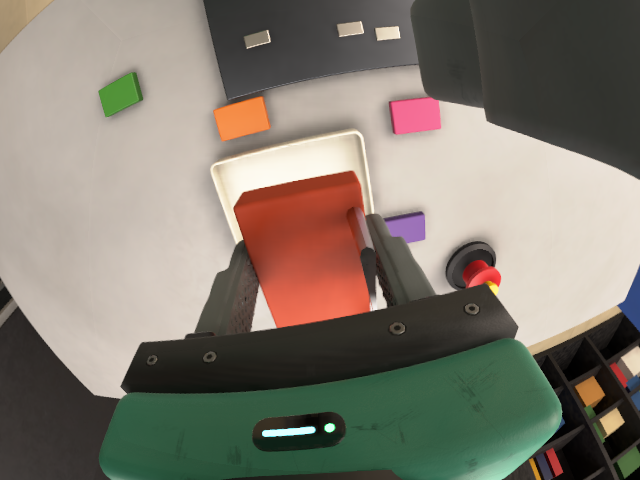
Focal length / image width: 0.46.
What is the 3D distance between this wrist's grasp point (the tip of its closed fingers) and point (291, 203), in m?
0.039

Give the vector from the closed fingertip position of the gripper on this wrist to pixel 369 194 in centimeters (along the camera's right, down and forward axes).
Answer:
(6.4, -5.5, 17.9)

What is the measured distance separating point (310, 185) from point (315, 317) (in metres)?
0.076

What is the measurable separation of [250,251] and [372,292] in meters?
0.065

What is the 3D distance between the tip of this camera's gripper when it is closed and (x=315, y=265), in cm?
2.1

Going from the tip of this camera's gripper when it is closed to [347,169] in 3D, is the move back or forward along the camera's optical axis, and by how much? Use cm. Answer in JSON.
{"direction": "forward", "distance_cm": 18.6}

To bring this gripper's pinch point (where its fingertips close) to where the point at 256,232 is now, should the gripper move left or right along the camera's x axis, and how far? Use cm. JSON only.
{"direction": "left", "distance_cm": 2.5}

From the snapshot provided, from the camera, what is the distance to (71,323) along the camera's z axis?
1.613 feet

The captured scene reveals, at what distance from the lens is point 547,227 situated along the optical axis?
402 mm

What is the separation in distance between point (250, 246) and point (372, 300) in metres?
0.065

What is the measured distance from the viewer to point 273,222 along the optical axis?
0.135 meters

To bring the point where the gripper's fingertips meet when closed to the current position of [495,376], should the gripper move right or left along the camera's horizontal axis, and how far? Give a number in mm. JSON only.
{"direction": "right", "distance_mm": 42}

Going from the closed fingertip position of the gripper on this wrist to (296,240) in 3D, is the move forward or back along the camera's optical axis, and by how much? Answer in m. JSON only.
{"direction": "back", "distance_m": 0.024}

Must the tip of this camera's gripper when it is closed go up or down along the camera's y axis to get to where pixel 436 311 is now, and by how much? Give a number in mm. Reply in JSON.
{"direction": "down", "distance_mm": 18}

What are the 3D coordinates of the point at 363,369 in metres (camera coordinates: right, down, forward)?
(0.010, 0.029, 0.061)

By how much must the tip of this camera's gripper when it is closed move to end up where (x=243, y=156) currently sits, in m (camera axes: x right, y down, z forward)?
(-0.081, -0.095, 0.151)

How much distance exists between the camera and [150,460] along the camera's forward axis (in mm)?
45

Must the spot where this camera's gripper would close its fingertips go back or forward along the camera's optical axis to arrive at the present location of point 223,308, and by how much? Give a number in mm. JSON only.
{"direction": "back", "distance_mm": 55}

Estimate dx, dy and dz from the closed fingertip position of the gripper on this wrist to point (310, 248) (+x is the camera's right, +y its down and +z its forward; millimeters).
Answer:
(1, 3, -22)

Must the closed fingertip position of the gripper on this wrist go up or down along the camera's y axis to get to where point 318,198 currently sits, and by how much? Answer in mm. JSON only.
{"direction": "up", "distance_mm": 20}
